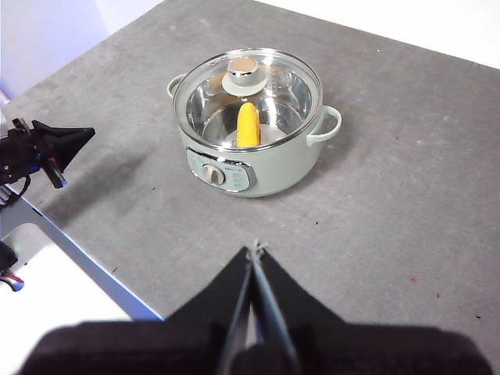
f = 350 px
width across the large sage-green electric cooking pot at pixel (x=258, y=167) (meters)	0.240
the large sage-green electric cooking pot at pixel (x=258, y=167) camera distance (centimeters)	51.7
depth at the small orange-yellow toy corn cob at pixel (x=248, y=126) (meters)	0.598
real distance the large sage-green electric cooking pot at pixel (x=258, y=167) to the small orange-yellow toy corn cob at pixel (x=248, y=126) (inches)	4.4
